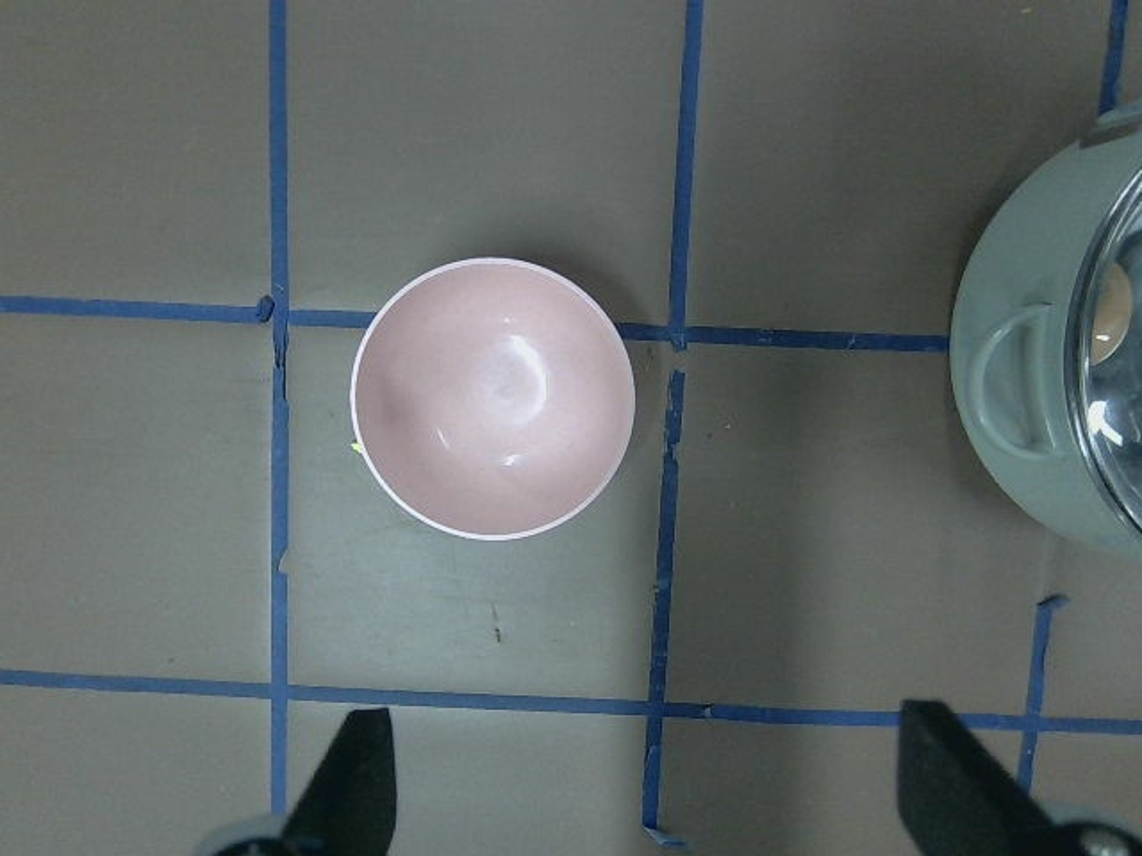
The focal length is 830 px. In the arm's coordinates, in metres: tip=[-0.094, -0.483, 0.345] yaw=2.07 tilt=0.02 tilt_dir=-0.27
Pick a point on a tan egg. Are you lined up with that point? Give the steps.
Tan egg: at (1116, 307)
Spot straight below the gripper: (605, 475)
Error right in the picture ≈ 0.270 m
Error up in the picture ≈ 0.088 m
Picture right, in the arm's axes = (cos(yaw), sin(yaw)) = (cos(2.07), sin(2.07)) = (-0.479, 0.878)
Picture up, in the arm's axes = (-sin(yaw), cos(yaw)) = (-0.878, -0.479)
Move = error right × picture right + error up × picture up = 0.270 × (-0.479, 0.878) + 0.088 × (-0.878, -0.479) = (-0.207, 0.195) m
Goal = tip + move = (-0.094, -0.483) + (-0.207, 0.195) = (-0.301, -0.288) m
Length of the move = √((-0.207)² + 0.195²) = 0.284 m
Lined up (within 0.02 m)? 0.284 ≥ 0.02, so no
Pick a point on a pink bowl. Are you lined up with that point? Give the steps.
Pink bowl: at (493, 391)
Spot straight below the gripper: (605, 475)
Error right in the picture ≈ -0.066 m
Error up in the picture ≈ 0.042 m
Picture right, in the arm's axes = (cos(yaw), sin(yaw)) = (cos(2.07), sin(2.07)) = (-0.479, 0.878)
Picture up, in the arm's axes = (-sin(yaw), cos(yaw)) = (-0.878, -0.479)
Move = error right × picture right + error up × picture up = -0.066 × (-0.479, 0.878) + 0.042 × (-0.878, -0.479) = (-0.005, -0.078) m
Goal = tip + move = (-0.094, -0.483) + (-0.005, -0.078) = (-0.099, -0.561) m
Length of the move = √((-0.005)² + (-0.078)²) = 0.078 m
Lined up (within 0.02 m)? 0.078 ≥ 0.02, so no
